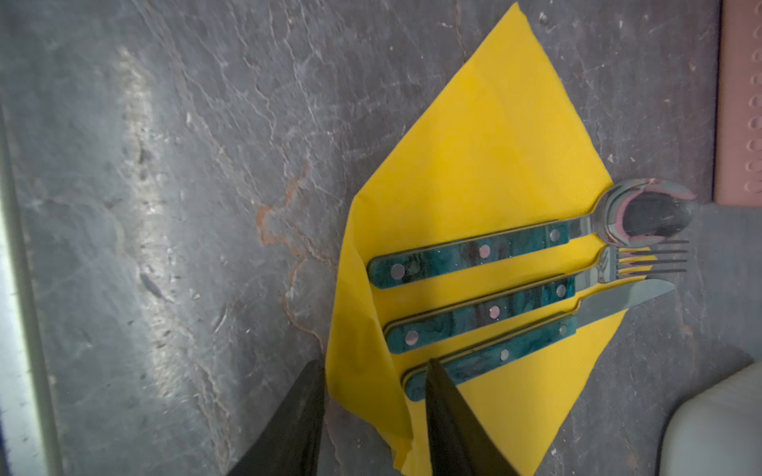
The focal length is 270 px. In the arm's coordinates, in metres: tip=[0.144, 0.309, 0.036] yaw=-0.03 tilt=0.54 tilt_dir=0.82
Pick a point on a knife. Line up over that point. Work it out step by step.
Knife: pixel (516, 350)
Where the gripper would land: (354, 352)
Gap right in the image ~ 0.091 m
Gap up in the image ~ -0.014 m
Image right, in the arm's axes = (cos(yaw), sin(yaw)) = (cos(-0.03), sin(-0.03)) = (1.000, -0.030)
Image up, in the arm's axes = (-sin(yaw), cos(yaw)) = (0.030, 1.000)
Move = gap right * image right + gap up * image up = 0.091 * (1.000, -0.030) + (-0.014) * (0.030, 1.000) = (0.091, -0.017) m
Goal = tip + move = (0.144, 0.309) + (0.091, -0.017) = (0.235, 0.292) m
Distance to move = sqrt(0.091**2 + (-0.017)**2) = 0.093 m
Already lined up (within 0.02 m)? 0.093 >= 0.02, so no
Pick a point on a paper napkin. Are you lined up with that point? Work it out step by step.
Paper napkin: pixel (486, 157)
Where the gripper would land: (354, 352)
Gap right in the image ~ 0.071 m
Gap up in the image ~ 0.081 m
Image right, in the arm's axes = (cos(yaw), sin(yaw)) = (cos(-0.03), sin(-0.03)) = (1.000, -0.030)
Image up, in the arm's axes = (-sin(yaw), cos(yaw)) = (0.030, 1.000)
Move = gap right * image right + gap up * image up = 0.071 * (1.000, -0.030) + 0.081 * (0.030, 1.000) = (0.073, 0.079) m
Goal = tip + move = (0.144, 0.309) + (0.073, 0.079) = (0.217, 0.388) m
Distance to move = sqrt(0.073**2 + 0.079**2) = 0.108 m
Lined up (within 0.02 m)? 0.108 >= 0.02, so no
